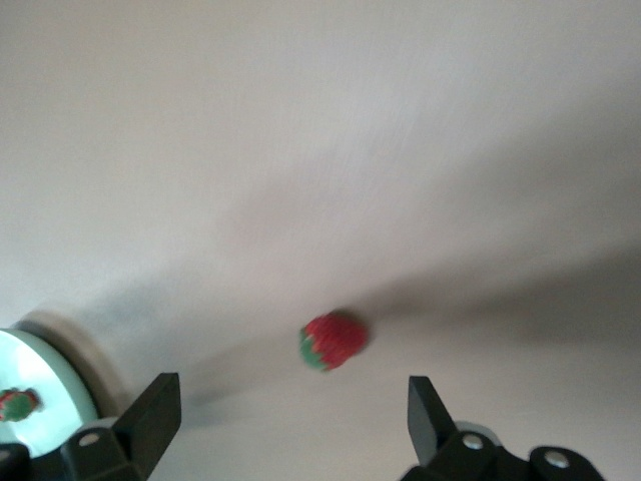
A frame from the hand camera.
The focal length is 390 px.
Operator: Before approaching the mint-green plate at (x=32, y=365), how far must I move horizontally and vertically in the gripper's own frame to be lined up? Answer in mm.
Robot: Go 267 millimetres left and 82 millimetres down.
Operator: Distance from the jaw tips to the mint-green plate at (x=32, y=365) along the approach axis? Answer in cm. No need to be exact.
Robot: Around 20 centimetres forward.
